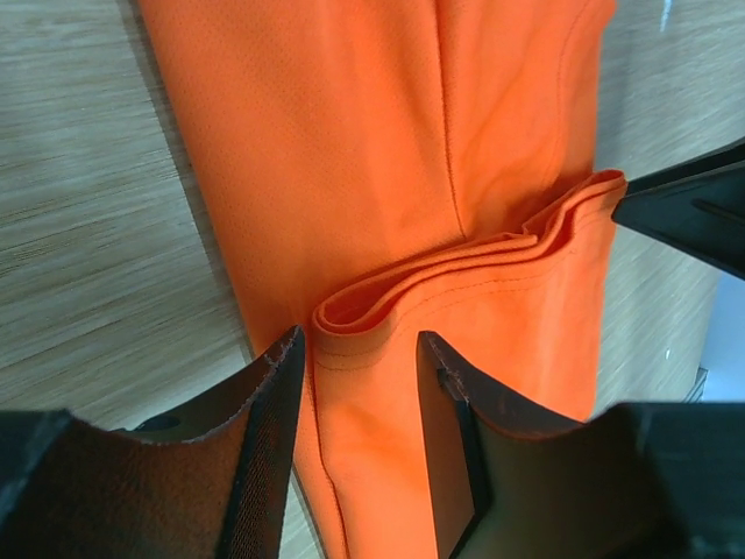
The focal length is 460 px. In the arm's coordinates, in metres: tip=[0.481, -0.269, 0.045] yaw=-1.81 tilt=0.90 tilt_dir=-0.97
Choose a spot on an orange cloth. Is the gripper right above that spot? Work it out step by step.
Orange cloth: pixel (391, 150)
Going straight down, the gripper lands at: (349, 331)
Error right in the image ≈ 0.028 m
Error up in the image ≈ 0.059 m
Image right, in the arm's axes = (cos(yaw), sin(yaw)) = (cos(-1.81), sin(-1.81)) = (-0.237, -0.972)
Image up, in the arm's axes = (-sin(yaw), cos(yaw)) = (0.972, -0.237)
Move = error right * image right + error up * image up = 0.028 * (-0.237, -0.972) + 0.059 * (0.972, -0.237) = (0.051, -0.041) m
New position = tip + move = (0.481, -0.269) + (0.051, -0.041) = (0.532, -0.310) m
Distance to move = sqrt(0.051^2 + (-0.041)^2) = 0.065 m
Lined up (within 0.02 m)? 0.065 >= 0.02, so no
